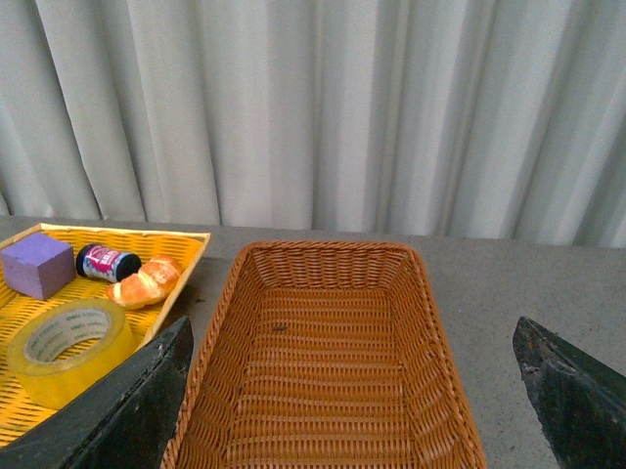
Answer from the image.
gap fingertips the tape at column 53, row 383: 38 centimeters
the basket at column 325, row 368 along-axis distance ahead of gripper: 22 centimeters
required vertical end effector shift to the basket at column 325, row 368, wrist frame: 27 centimeters down
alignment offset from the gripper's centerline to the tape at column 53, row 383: 25 centimeters left and 23 centimeters down
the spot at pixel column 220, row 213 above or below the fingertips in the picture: above
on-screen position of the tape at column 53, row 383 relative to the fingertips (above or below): below
